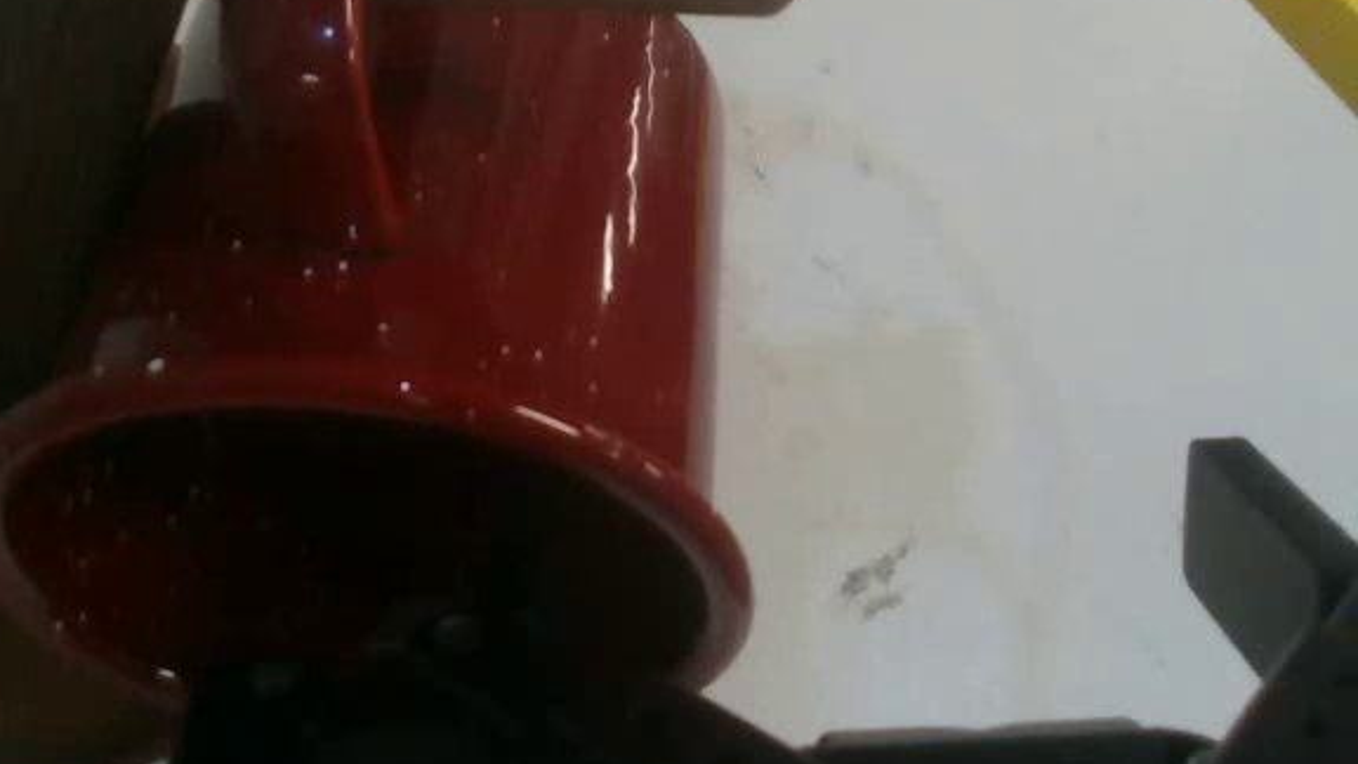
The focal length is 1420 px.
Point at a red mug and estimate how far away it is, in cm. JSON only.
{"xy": [385, 383], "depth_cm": 14.5}
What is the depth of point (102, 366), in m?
0.151
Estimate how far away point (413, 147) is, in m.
0.163
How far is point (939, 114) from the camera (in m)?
0.413
